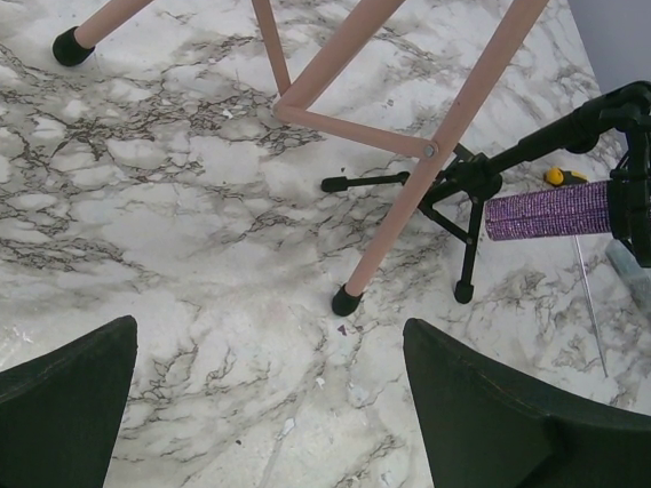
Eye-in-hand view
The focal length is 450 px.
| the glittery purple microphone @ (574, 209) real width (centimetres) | 3.3 |
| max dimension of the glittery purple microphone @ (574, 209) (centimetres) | 8.5 |
